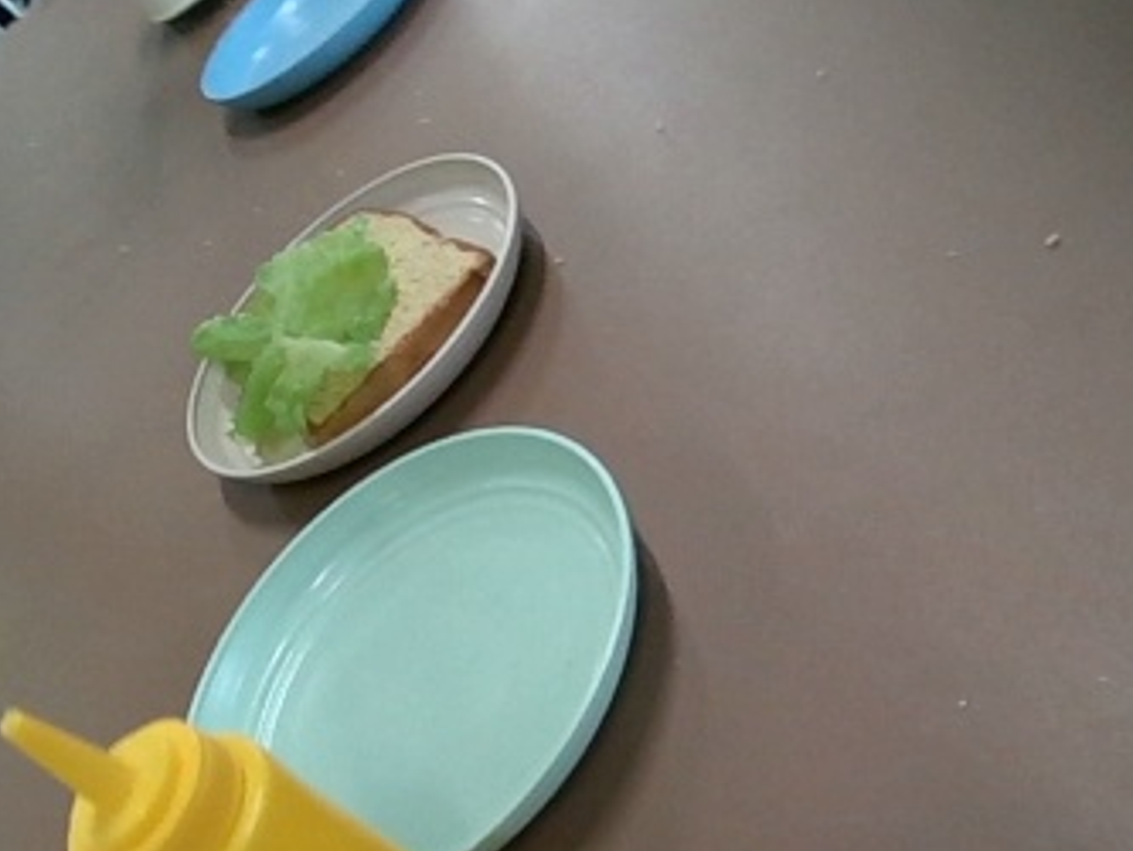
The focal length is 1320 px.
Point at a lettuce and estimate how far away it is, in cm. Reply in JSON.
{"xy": [301, 345], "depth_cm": 54.9}
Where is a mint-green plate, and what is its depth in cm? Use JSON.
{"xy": [430, 655], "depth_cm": 47.9}
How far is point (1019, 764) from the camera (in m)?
0.336
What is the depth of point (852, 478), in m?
0.423
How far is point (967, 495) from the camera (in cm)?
39.3
